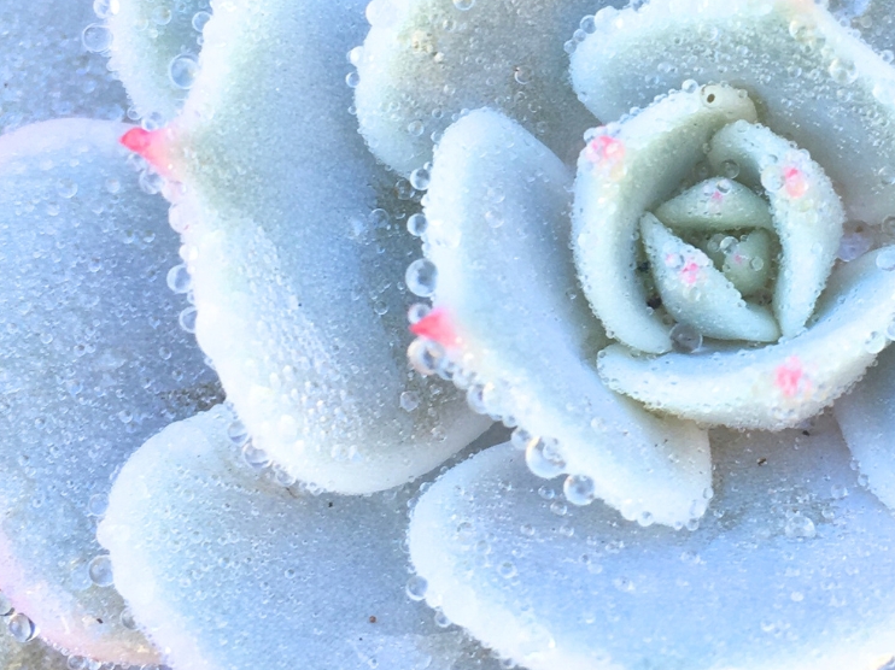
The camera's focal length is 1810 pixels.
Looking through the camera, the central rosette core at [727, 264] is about ten centimetres away.
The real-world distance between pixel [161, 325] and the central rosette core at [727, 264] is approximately three centimetres.
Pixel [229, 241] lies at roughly nine centimetres from the camera.
